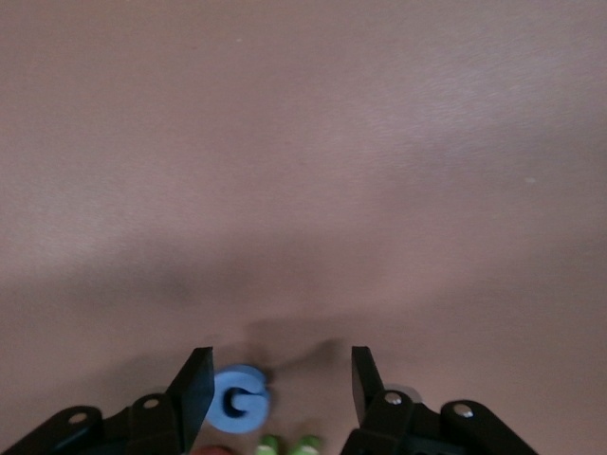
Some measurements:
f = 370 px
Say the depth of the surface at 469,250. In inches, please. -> 6.7 inches
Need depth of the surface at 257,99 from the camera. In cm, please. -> 16.9 centimetres
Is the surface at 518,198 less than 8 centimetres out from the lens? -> Nope
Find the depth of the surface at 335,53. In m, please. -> 0.166 metres
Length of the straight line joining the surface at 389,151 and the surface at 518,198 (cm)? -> 6.4 centimetres
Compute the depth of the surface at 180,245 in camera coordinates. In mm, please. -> 177 millimetres
